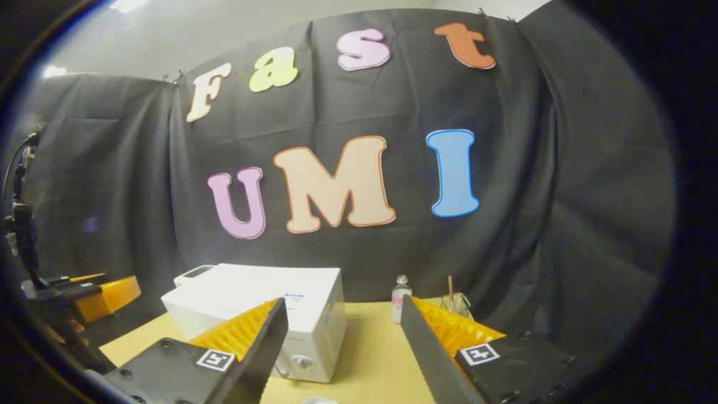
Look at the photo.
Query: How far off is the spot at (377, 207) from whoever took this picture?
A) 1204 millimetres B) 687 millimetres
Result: B
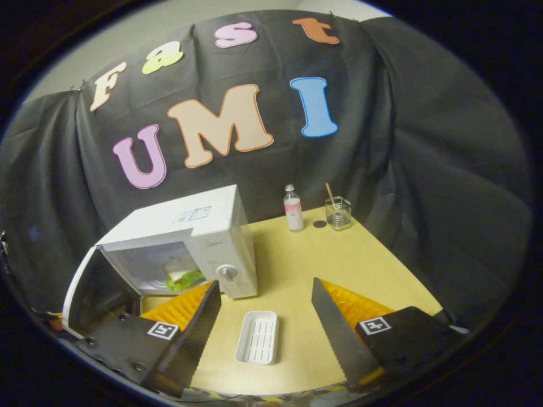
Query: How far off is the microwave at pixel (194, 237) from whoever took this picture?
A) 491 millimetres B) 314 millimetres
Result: B
